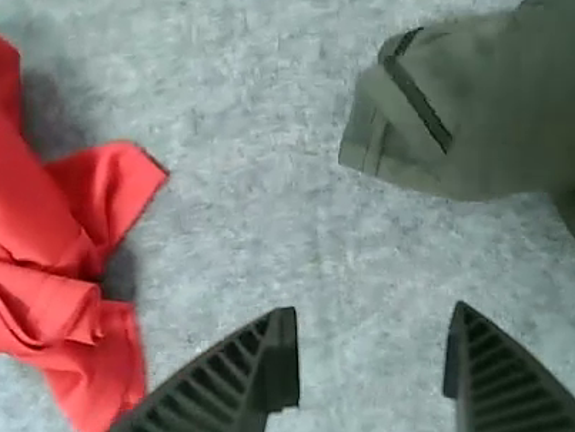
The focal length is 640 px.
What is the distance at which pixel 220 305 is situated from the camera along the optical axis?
30.3 cm

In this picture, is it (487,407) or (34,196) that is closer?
(487,407)

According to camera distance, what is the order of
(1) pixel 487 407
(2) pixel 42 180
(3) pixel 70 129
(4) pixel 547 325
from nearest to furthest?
(1) pixel 487 407 < (4) pixel 547 325 < (2) pixel 42 180 < (3) pixel 70 129

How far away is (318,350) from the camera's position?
28.7 centimetres

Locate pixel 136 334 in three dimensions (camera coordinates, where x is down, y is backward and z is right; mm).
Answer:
(56, -312, -71)

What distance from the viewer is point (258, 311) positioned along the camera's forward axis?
0.297 metres

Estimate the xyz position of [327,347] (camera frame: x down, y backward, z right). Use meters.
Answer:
(0.058, -0.286, 0.018)

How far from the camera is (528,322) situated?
0.262 metres

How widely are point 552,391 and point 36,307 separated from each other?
231mm

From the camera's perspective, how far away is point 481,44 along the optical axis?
0.862ft

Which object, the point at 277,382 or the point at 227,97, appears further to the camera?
the point at 227,97

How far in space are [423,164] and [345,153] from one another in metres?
0.036

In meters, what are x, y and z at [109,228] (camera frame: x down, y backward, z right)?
(0.006, -0.318, -0.086)

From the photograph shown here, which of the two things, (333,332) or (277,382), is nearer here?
(277,382)

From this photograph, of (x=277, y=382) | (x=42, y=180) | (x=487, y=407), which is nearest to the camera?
(x=487, y=407)

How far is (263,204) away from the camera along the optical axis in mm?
301

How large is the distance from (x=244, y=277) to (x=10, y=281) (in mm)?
97

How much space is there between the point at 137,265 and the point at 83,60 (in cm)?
10.9

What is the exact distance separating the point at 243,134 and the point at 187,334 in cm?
9.7

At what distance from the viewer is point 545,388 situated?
0.328 ft

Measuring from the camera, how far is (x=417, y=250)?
0.278 metres

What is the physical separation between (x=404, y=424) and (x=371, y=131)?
128mm

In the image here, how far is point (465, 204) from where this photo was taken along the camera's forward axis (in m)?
0.273
